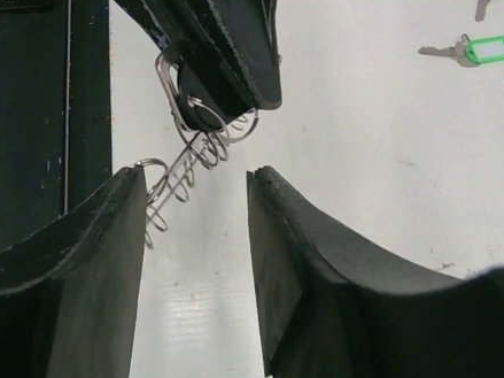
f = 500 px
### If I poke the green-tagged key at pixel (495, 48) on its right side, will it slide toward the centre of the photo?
yes

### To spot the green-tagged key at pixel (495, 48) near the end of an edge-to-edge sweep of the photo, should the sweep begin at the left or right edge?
left

